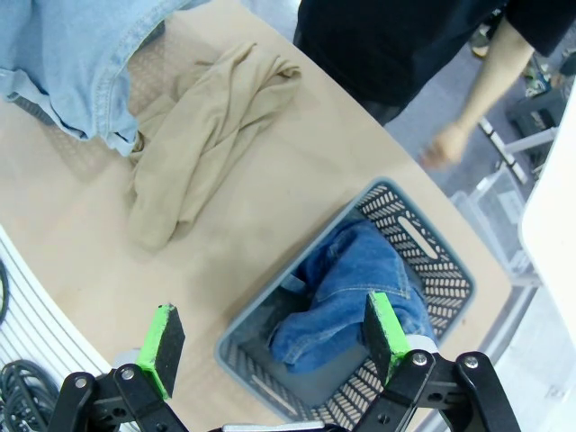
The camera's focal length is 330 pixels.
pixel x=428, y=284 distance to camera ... 50.2 cm
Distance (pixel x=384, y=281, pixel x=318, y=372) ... 21.3 cm
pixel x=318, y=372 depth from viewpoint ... 47.2 cm
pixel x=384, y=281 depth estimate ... 35.3 cm
